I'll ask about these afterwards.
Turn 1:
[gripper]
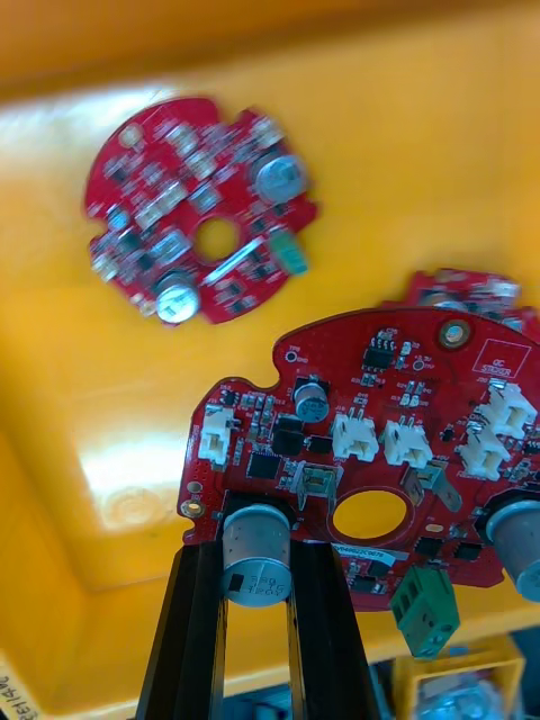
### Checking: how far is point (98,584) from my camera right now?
26.7 cm

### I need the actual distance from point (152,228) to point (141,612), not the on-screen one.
21.9 cm

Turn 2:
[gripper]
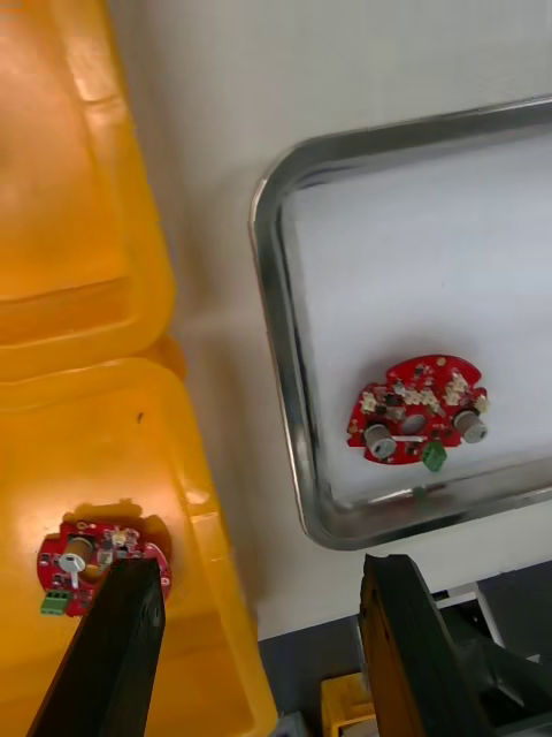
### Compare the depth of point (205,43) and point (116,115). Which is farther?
Point (205,43)

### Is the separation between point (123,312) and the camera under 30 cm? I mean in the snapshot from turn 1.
Yes

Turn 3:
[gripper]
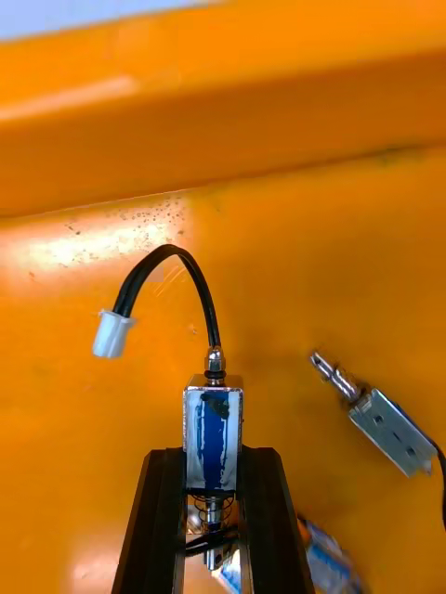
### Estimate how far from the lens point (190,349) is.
13.9 cm

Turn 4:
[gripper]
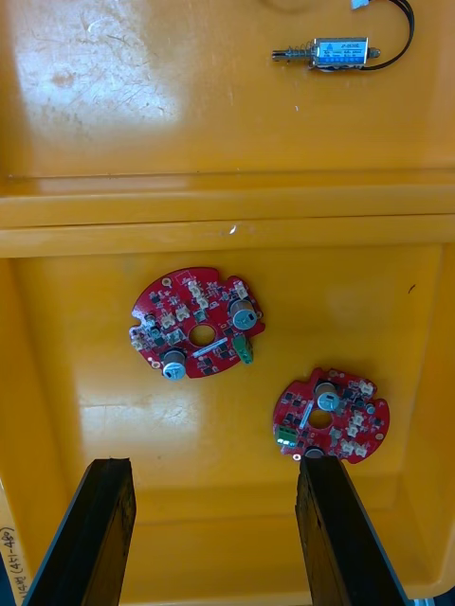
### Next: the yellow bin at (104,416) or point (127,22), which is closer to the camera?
Point (127,22)

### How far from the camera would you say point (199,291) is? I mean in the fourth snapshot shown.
25.1 cm

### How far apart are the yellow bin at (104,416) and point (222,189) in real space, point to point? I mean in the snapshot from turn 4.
21.1 cm

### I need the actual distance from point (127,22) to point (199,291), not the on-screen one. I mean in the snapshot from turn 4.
16.2 cm

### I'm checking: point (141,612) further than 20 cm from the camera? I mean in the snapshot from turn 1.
Yes

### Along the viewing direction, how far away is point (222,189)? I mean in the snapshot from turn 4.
18.3 cm

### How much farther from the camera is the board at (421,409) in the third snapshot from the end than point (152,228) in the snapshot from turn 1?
11.4 cm

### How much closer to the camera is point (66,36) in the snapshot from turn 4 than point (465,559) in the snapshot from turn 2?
16.6 cm

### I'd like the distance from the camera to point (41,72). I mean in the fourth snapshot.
21.4 cm

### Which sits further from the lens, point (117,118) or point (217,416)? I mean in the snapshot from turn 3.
Point (217,416)

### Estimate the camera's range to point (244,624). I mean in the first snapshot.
23.7 cm

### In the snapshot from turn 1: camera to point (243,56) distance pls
16.4 cm

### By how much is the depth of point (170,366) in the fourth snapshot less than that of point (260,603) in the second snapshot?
9.8 cm

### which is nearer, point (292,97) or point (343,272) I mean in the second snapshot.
Point (292,97)

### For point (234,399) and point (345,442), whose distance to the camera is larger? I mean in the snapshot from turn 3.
Point (345,442)

